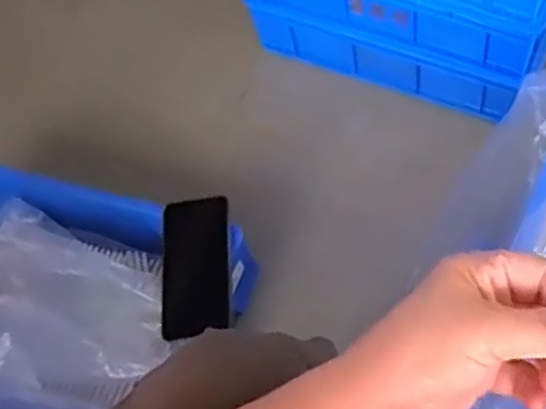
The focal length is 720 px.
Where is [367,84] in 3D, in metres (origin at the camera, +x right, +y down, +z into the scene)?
(0.136, -0.170, 1.014)

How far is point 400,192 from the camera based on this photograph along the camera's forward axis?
104.7cm

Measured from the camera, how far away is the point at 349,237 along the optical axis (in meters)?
1.05

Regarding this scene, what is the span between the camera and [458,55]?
0.88 metres

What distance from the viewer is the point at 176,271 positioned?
2.637 ft

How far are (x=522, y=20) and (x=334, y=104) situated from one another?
0.31 m

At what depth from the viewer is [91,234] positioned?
0.94m

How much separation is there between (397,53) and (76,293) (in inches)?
19.27

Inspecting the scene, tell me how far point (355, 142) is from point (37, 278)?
46.1 centimetres

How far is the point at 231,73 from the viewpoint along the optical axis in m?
1.04

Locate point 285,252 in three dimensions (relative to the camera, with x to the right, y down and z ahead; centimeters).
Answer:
(2.2, 6.9, 104.2)

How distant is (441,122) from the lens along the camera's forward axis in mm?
1021

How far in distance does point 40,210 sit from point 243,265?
248 mm

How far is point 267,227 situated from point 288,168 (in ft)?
0.29

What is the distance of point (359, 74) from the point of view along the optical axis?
1007 millimetres

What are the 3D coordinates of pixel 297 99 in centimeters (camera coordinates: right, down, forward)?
(3.8, -14.6, 100.9)

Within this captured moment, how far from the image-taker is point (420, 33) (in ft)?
2.89
